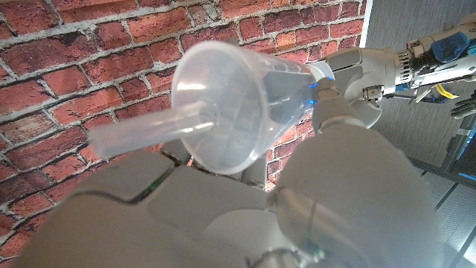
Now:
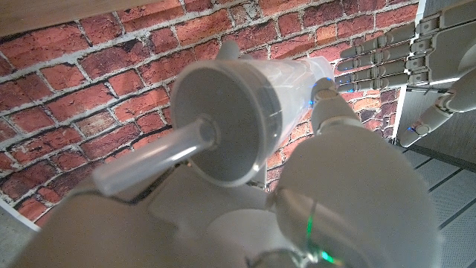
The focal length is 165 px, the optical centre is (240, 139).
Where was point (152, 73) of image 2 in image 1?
[101, 71]
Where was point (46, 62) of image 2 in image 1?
out of view
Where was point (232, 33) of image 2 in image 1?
[192, 33]
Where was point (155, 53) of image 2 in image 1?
[104, 49]
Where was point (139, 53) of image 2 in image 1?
[83, 48]
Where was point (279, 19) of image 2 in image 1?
[240, 23]
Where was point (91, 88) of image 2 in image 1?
[17, 86]
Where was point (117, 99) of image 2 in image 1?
[55, 99]
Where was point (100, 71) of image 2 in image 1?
[29, 66]
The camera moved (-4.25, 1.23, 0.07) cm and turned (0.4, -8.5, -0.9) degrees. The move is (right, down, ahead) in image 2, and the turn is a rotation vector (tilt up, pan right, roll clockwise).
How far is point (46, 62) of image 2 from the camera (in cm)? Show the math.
In image 1: out of view, so can't triangulate
Depth by eye ~ 44.1 cm
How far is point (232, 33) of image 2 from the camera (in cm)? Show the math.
In image 1: (192, 33)
Lens distortion: small, but non-square pixels can throw off triangulation
Depth by eye ~ 54.2 cm
